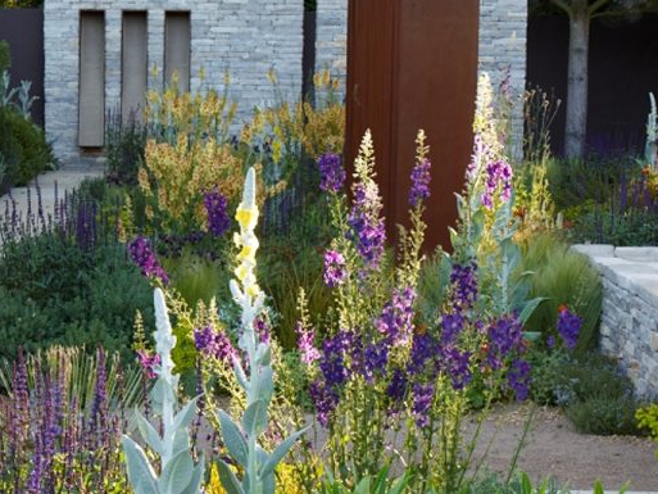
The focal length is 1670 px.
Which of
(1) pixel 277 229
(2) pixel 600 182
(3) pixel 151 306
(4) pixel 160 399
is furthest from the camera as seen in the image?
(2) pixel 600 182

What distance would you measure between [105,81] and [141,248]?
16.3 metres

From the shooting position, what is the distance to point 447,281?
727 cm

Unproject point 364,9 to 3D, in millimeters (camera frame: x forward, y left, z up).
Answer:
(11399, -244, 1617)

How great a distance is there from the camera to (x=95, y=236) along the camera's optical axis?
8.31m

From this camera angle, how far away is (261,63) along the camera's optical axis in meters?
21.0

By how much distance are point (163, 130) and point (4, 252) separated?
6627 millimetres

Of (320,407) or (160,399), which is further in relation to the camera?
(320,407)

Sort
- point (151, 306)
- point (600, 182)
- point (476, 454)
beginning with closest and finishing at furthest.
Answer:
point (476, 454) < point (151, 306) < point (600, 182)

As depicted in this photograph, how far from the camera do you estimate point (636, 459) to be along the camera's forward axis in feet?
20.3

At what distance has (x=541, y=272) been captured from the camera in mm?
8018

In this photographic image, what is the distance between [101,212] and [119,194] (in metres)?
2.71

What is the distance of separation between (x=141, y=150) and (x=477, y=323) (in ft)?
35.6

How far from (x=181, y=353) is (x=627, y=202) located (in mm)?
4621

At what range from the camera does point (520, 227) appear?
9413mm

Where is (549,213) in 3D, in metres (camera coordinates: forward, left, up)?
(10.41, -1.36, 0.21)

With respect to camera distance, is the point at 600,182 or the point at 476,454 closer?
the point at 476,454

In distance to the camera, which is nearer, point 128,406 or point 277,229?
point 128,406

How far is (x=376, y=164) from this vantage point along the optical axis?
32.7 ft

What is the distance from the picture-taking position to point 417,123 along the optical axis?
28.9 feet

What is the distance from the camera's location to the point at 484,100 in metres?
7.33

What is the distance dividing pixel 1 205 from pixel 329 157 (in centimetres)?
809

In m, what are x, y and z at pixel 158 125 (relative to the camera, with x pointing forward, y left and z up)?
(15.34, 1.57, 1.12)
